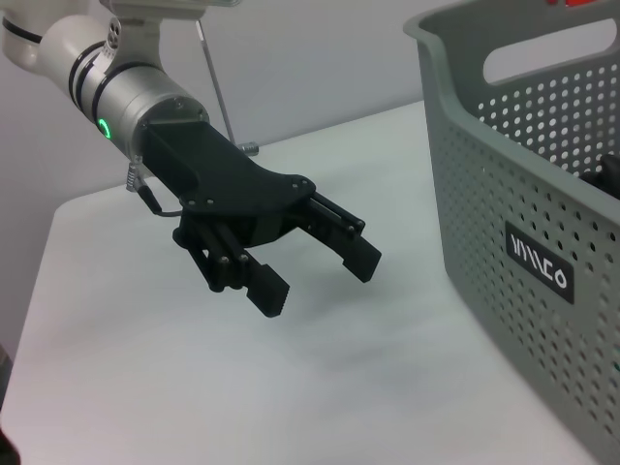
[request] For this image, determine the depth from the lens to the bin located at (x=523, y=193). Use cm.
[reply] Maybe 28.6 cm.
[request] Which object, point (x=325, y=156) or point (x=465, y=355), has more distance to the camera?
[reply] Point (x=325, y=156) is further away.
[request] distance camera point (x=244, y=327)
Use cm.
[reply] It's 46.7 cm away.
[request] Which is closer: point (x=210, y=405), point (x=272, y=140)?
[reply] I'd say point (x=210, y=405).
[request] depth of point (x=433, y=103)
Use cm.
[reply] About 37.1 cm from the camera.
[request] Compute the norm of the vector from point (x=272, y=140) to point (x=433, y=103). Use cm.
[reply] The distance is about 45.6 cm.
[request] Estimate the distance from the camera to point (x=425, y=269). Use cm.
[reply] 48.2 cm, roughly.
